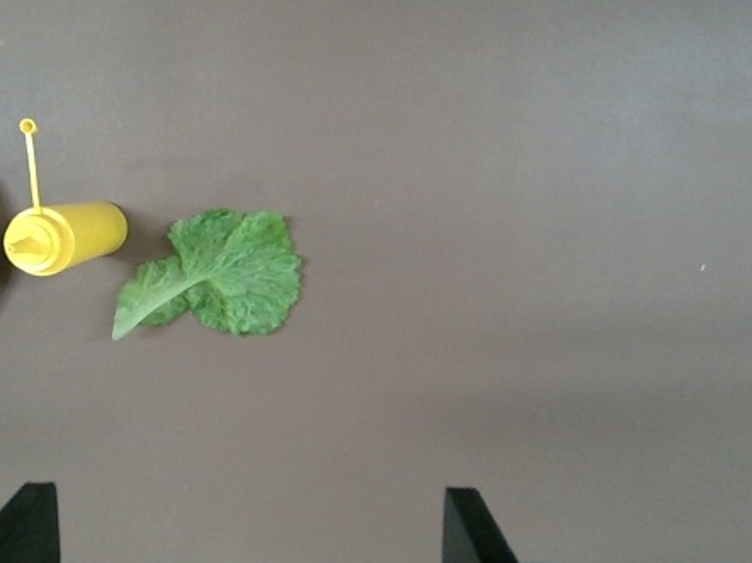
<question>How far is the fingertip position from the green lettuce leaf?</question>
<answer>The green lettuce leaf is 412 mm away.</answer>
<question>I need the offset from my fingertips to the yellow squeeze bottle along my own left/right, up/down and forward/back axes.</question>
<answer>145 mm to the left, 43 mm up and 292 mm forward.</answer>
